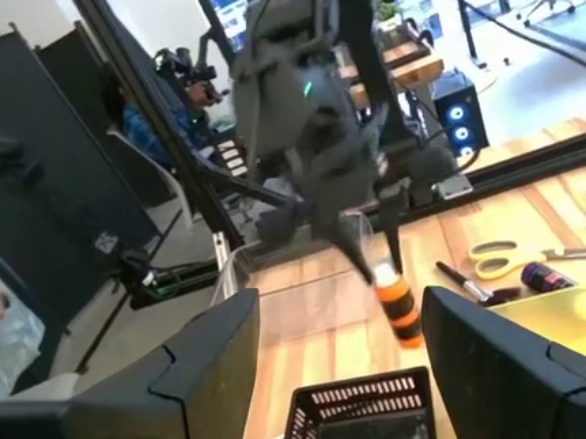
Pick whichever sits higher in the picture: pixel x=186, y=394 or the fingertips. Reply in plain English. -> In the picture, the fingertips appear higher than pixel x=186, y=394.
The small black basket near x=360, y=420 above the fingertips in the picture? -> No.
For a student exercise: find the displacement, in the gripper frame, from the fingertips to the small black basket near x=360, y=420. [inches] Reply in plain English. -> In gripper coordinates, the offset from the fingertips to the small black basket is 1.8 inches right, 12.3 inches down and 11.7 inches forward.
